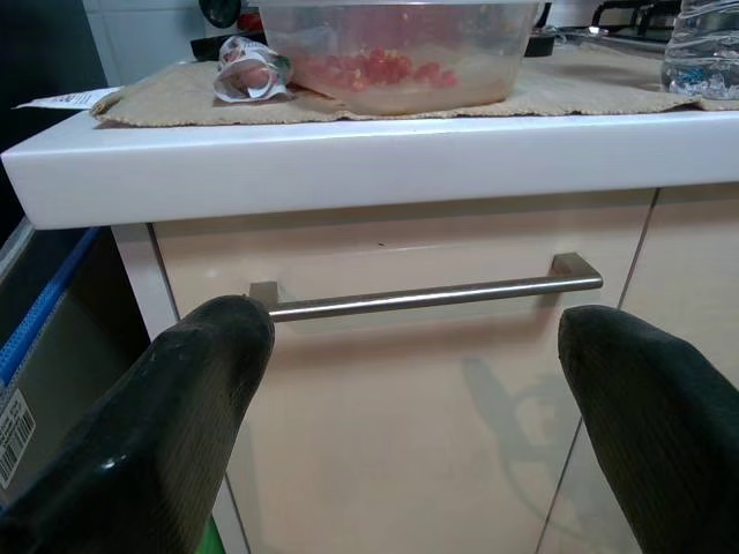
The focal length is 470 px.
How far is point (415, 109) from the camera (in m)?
0.23
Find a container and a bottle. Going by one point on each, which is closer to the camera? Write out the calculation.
Container: pixel (386, 58), depth ≈ 21.5 cm
Bottle: pixel (701, 54), depth ≈ 26.1 cm
Depths: 21.5 < 26.1
Closer to the camera: container
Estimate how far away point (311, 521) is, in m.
0.39
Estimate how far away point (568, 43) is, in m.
0.57
